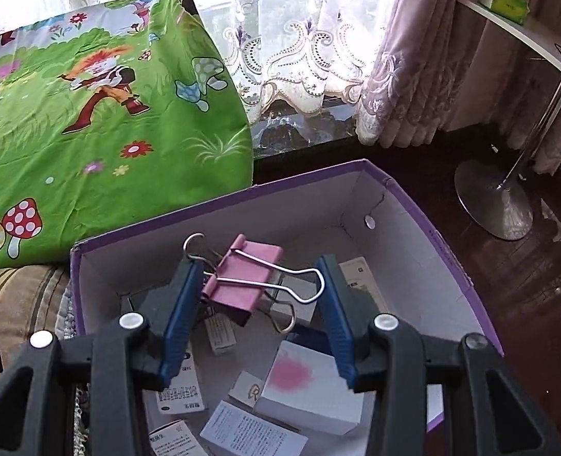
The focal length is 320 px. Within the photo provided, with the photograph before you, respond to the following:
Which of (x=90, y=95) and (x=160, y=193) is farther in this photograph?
(x=90, y=95)

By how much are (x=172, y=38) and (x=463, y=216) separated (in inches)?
44.38

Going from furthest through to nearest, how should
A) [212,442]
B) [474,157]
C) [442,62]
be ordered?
1. [474,157]
2. [442,62]
3. [212,442]

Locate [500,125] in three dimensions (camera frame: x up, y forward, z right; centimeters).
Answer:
(45.7, 124.1, 111.1)

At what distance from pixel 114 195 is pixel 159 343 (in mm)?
239

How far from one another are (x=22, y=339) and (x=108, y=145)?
0.775ft

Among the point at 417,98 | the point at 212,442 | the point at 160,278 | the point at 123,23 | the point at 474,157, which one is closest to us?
the point at 212,442

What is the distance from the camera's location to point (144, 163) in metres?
0.295

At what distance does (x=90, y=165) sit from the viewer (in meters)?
0.289

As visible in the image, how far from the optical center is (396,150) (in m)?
1.203

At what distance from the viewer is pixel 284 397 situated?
23.7 centimetres

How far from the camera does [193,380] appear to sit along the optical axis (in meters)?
0.250

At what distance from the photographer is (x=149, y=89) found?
378 millimetres

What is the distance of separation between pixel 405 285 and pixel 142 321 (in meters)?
0.297

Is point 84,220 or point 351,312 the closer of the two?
point 351,312

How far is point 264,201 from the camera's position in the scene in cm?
29.3

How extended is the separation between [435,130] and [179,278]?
1239mm

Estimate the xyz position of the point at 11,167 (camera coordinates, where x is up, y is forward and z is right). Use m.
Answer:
(0.059, 0.279, -0.328)

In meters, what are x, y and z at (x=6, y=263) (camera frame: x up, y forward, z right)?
(-0.047, 0.215, -0.256)

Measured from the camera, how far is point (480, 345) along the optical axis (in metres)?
0.071

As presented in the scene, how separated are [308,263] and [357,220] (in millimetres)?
77

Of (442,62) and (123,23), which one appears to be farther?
(442,62)

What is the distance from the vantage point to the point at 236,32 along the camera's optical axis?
0.724 m
